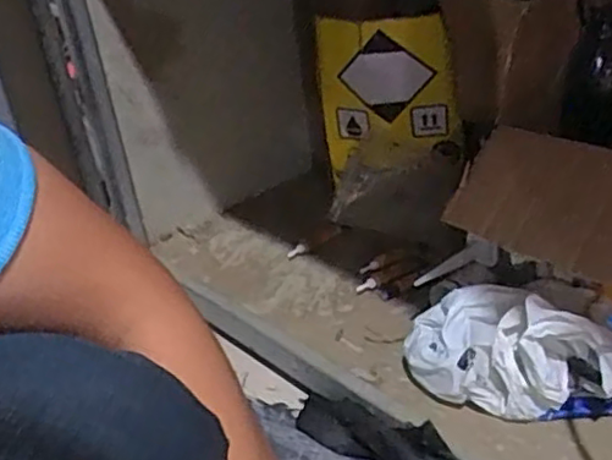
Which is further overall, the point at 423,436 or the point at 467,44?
the point at 467,44

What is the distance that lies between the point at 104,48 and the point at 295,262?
0.36 m

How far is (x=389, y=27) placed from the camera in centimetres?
90.1

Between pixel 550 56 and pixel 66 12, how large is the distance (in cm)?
56.4

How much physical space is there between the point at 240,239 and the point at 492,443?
19.60 inches

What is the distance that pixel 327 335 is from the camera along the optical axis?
0.83 metres

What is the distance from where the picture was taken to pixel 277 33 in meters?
1.00

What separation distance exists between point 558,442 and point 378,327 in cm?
24.1

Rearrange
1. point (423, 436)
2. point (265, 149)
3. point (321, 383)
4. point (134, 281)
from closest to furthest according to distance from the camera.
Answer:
point (134, 281) → point (423, 436) → point (321, 383) → point (265, 149)

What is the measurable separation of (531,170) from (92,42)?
21.43 inches

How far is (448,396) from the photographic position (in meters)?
0.70

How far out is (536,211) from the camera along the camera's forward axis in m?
0.65

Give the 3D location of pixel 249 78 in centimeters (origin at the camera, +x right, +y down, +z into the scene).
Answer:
(-8.0, -21.6, 105.4)

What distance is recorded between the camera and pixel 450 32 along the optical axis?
35.25 inches

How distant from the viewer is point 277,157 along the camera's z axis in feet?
3.58

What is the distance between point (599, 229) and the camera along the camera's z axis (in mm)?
600

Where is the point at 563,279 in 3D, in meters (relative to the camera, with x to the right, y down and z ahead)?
(0.254, 0.049, 0.708)

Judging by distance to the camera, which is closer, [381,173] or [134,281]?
[134,281]

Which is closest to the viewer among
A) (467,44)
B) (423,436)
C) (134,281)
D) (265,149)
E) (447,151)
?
(134,281)

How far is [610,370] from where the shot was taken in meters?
0.63

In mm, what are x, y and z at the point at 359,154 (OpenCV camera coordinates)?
(76, -107, 1037)

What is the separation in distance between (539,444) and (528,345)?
3.55 inches

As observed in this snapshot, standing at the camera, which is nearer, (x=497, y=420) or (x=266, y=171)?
(x=497, y=420)
